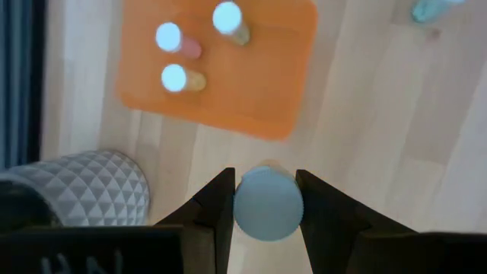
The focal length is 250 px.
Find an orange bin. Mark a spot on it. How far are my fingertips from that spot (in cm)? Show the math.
Where the fingertips would meet: at (268, 182), depth ≈ 11.0 cm
Orange bin: at (251, 90), depth ≈ 29.2 cm
Forward = object depth − fingertip depth = 29.2 − 11.0 = 18.2 cm
Right of the fingertips ≈ -0.3 cm
Down from the fingertips ≈ -7.6 cm
Total distance = √(forward² + right² + down²) = √(18.2² + (-0.3)² + (-7.6)²) = 19.7 cm
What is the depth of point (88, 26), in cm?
32.3
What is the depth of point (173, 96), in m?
0.308
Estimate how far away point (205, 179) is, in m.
0.320
